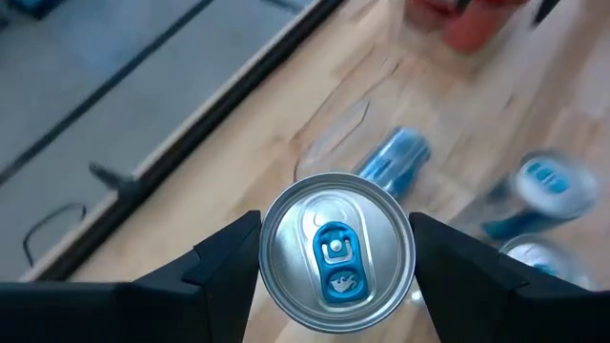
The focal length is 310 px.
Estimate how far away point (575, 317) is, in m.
0.046
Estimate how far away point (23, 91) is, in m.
1.710
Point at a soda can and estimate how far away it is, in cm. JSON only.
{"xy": [391, 167], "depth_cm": 31.6}
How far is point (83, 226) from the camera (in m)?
0.353
